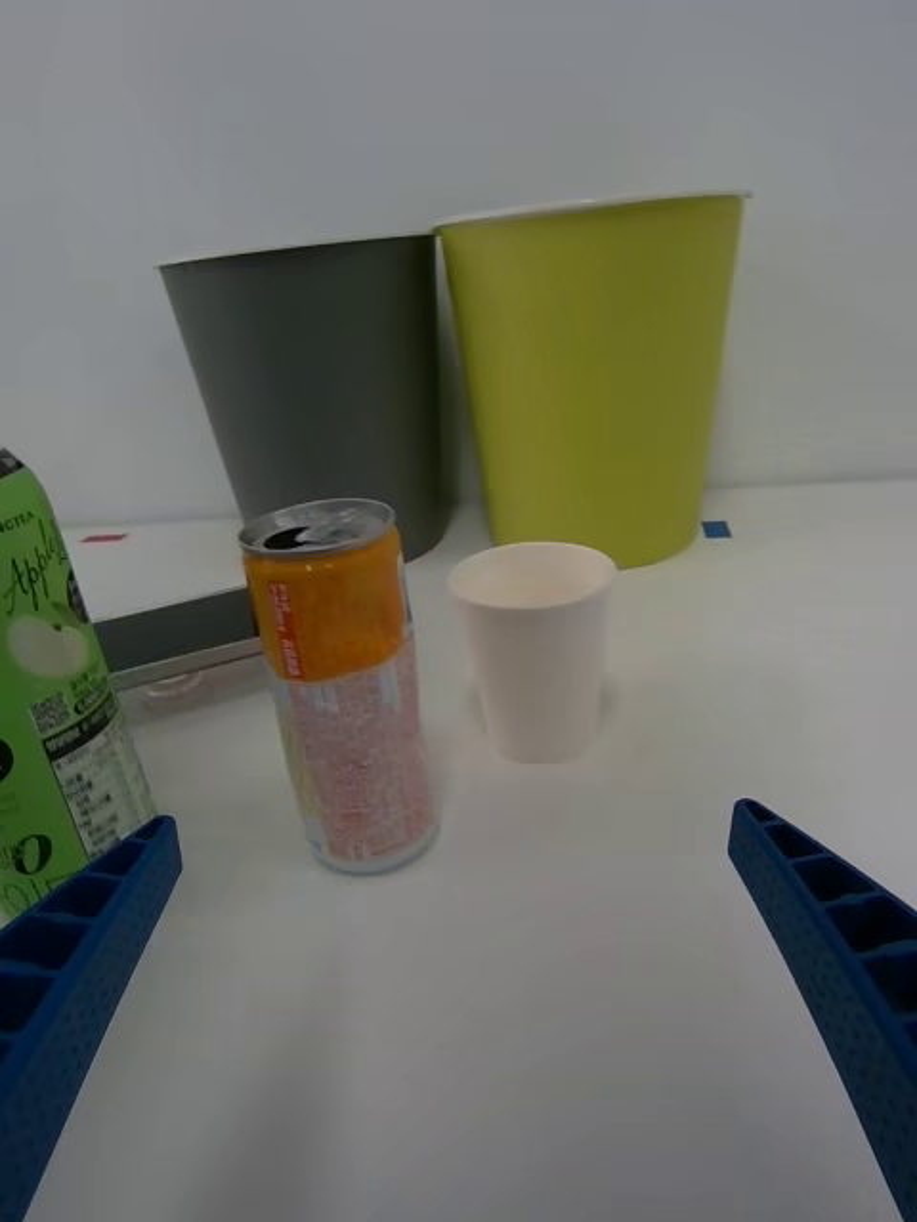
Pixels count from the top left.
Based on the photo, the length of the paper cup is estimated at 0.101 metres.
End to end, the orange can spans about 0.140 metres.
The paper cup is roughly 0.057 metres across.
The orange can has a width of 0.049 metres.
Seen from the camera, the paper cup lies at a depth of 0.299 metres.
From the viewpoint of this photo, the green bottle is 0.235 metres away.
From the lens, the orange can is about 0.246 metres away.
